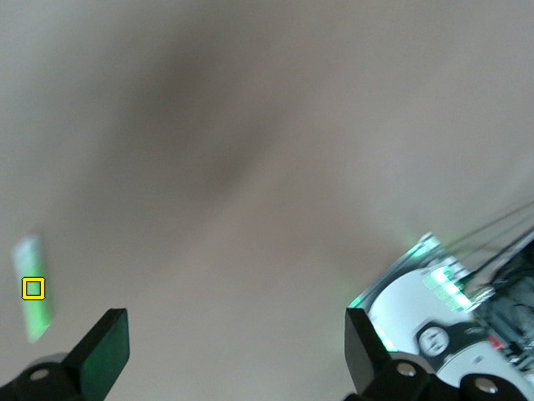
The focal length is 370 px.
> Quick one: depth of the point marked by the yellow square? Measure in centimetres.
about 40.5 centimetres
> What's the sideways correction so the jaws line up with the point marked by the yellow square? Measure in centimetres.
24.3 centimetres left
